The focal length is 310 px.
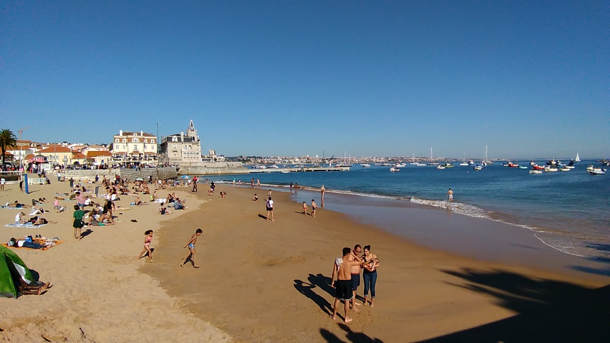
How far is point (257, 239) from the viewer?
13.3 metres

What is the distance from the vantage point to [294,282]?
834cm

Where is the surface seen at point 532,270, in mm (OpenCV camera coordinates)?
(7335, 3184, 9953)

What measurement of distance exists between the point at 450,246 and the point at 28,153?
74.7m

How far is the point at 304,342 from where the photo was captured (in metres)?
5.58

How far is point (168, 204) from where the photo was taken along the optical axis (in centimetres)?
2130

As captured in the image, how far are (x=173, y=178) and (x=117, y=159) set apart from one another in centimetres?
1161

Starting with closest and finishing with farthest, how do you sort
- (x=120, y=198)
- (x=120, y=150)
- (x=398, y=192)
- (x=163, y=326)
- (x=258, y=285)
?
(x=163, y=326)
(x=258, y=285)
(x=120, y=198)
(x=398, y=192)
(x=120, y=150)

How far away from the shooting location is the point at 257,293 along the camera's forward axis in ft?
24.9

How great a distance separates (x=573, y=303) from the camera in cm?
737

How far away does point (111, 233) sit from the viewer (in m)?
12.5

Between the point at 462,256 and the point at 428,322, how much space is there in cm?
608

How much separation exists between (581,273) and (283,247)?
32.2ft

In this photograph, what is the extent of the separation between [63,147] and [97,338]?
7040 centimetres

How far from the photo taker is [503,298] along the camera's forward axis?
7637mm

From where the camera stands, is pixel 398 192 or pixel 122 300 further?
pixel 398 192

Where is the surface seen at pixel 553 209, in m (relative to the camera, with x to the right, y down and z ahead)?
(18.37, 2.78, 22.78)

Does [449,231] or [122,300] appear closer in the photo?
[122,300]

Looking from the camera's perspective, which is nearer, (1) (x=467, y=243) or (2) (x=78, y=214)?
(2) (x=78, y=214)

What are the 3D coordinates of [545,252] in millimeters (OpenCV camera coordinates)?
(9348, 3146, 11961)

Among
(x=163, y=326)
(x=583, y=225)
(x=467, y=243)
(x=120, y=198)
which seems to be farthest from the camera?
(x=120, y=198)

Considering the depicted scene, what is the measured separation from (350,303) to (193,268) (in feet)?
16.1

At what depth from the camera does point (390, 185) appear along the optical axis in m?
49.6
